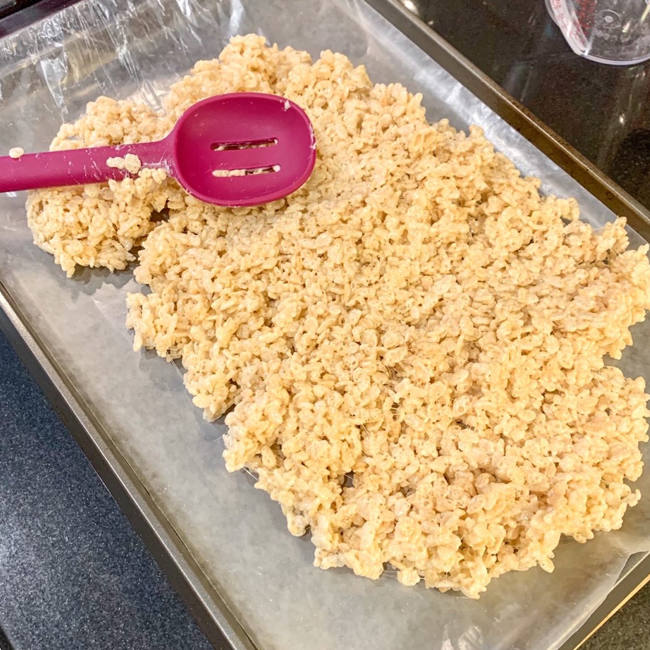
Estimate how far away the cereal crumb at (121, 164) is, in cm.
53.4
